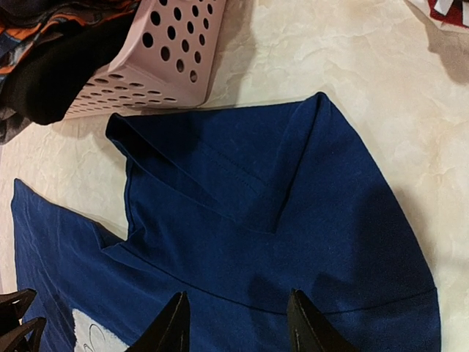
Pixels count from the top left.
(1) How far left or right should I steer the arm to line up with the navy garment at [254, 203]? Measure in centimetres. Digits only. Count right as positive.
Solution: 1.0
(2) How far left or right should I steer the arm to line up with the cloth at [90, 17]? Measure in centimetres. Digits only. Use signs: + is right.
Solution: -7.1
(3) How far left or right should I steer the arm to line up with the pink basket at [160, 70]? Measure in centimetres. Digits only. Count right as positive.
Solution: -4.2
(4) The navy garment at [254, 203] — how far ahead of the fingertips along the approach axis? Measure in centimetres. Digits only.
Solution: 5.8
(5) up or down, end-effector frame, gripper line to the pink basket, how far
Measure in centimetres. Digits only. Use signs: + is up.
Solution: 8.7
